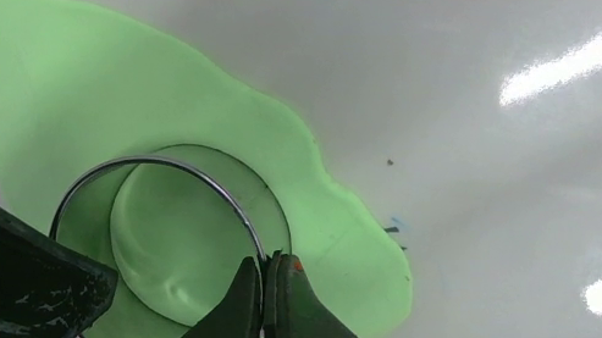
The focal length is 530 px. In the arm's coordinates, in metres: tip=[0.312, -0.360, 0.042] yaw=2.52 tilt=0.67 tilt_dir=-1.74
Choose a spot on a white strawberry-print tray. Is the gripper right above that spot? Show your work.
White strawberry-print tray: at (533, 90)
Where the gripper would land: (296, 244)
Error right in the picture ≈ 0.064 m
Error up in the picture ≈ 0.050 m
Picture right, in the arm's axes = (cos(yaw), sin(yaw)) = (cos(2.52), sin(2.52)) = (-0.813, 0.582)
Picture up, in the arm's axes = (-sin(yaw), cos(yaw)) = (-0.582, -0.813)
Move = error right × picture right + error up × picture up = 0.064 × (-0.813, 0.582) + 0.050 × (-0.582, -0.813) = (-0.081, -0.003) m
Target = tip + move = (0.312, -0.360) + (-0.081, -0.003) = (0.231, -0.363) m
Distance to move = √((-0.081)² + (-0.003)²) = 0.081 m
Lined up (within 0.02 m)? 0.081 ≥ 0.02, so no
